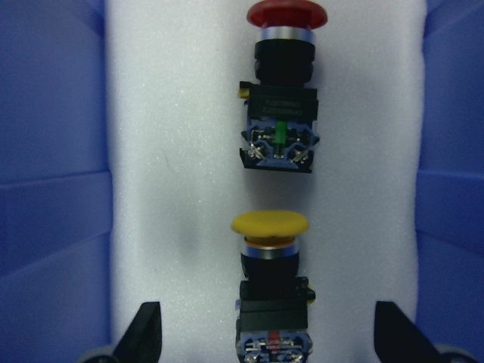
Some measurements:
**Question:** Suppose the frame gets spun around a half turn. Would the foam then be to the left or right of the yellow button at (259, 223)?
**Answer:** Right

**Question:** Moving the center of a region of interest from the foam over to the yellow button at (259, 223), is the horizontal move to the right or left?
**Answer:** Right

